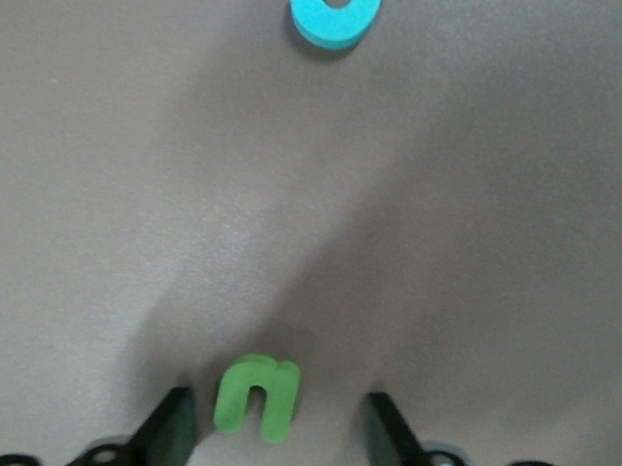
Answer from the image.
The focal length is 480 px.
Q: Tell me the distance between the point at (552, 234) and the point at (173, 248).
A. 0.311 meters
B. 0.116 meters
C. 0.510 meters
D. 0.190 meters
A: B
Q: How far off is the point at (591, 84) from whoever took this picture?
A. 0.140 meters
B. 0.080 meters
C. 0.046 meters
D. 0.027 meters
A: A
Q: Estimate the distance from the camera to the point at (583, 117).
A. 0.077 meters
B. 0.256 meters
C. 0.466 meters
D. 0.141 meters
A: D
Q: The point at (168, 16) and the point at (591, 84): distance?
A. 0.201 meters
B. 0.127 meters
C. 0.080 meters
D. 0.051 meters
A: B
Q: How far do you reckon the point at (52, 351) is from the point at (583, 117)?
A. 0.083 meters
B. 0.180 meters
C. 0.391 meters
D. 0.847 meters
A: B
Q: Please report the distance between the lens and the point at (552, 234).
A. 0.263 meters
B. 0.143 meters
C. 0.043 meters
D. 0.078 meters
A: B
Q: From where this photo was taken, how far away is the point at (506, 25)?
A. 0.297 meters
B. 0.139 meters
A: B
